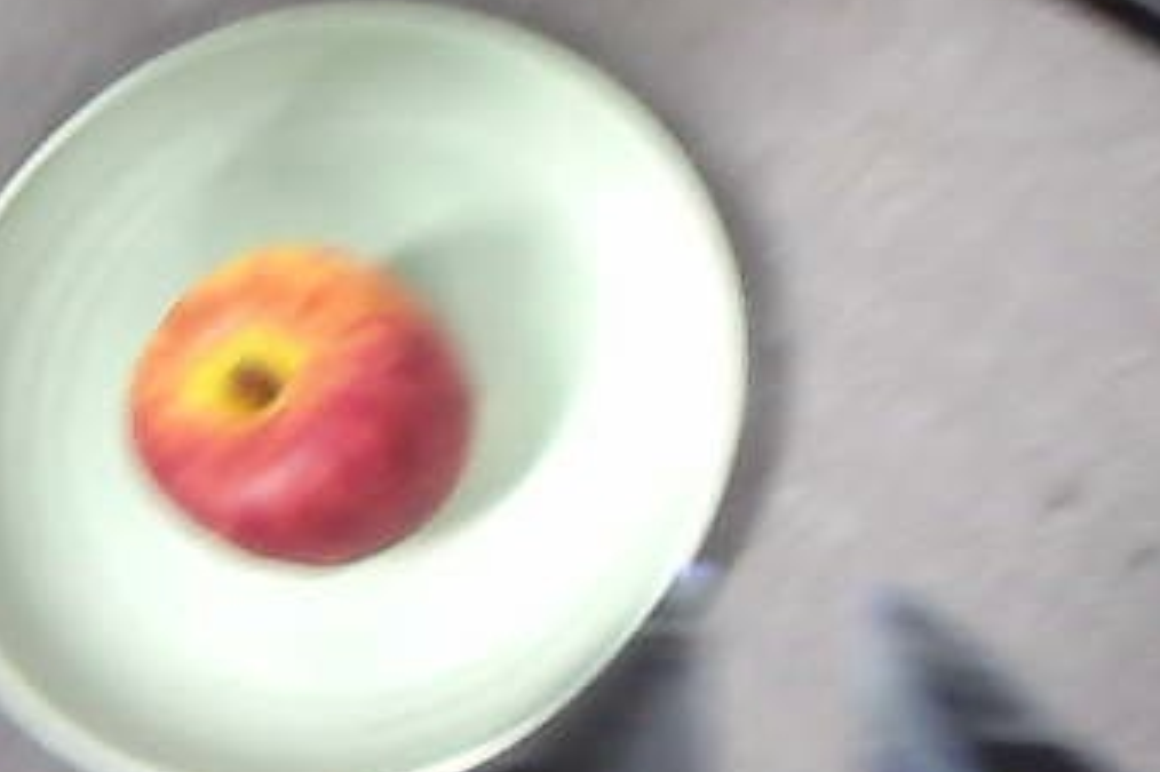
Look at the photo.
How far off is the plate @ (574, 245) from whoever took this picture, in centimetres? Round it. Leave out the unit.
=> 41
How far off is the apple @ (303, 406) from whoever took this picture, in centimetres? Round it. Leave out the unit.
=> 33
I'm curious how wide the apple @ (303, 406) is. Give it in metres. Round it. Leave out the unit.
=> 0.07
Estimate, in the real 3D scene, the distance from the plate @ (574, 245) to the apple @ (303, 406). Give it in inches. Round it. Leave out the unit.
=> 4
